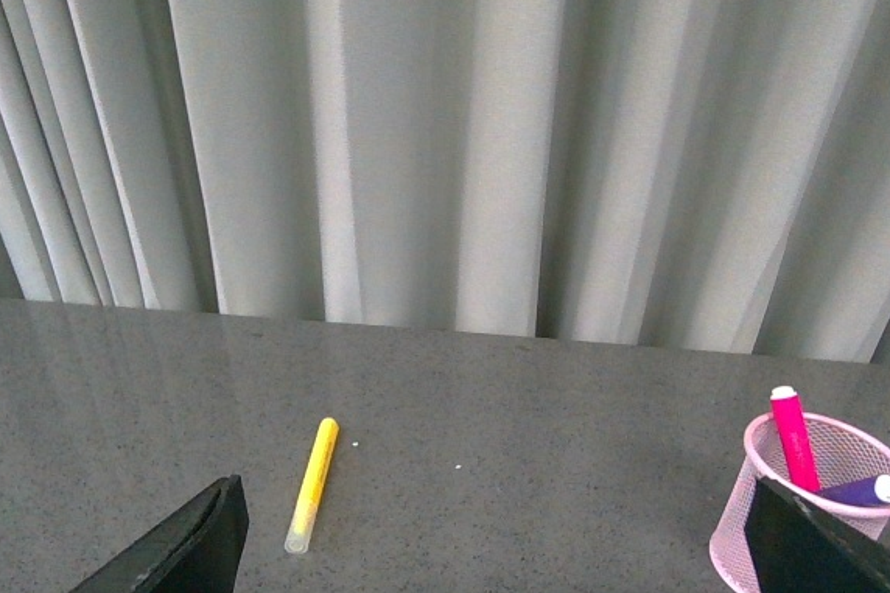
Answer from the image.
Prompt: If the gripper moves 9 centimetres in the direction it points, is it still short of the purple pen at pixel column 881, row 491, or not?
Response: Yes

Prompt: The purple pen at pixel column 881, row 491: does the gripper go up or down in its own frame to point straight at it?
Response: Go down.

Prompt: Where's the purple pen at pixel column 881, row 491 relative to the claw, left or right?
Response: I'd say right.

